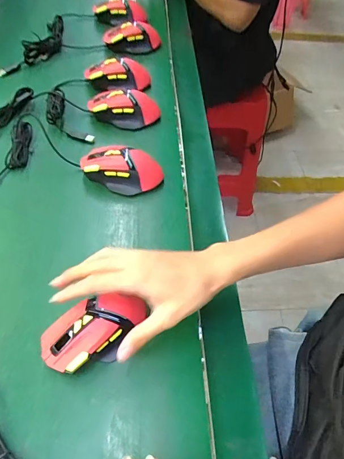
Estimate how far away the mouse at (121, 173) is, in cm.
51.4
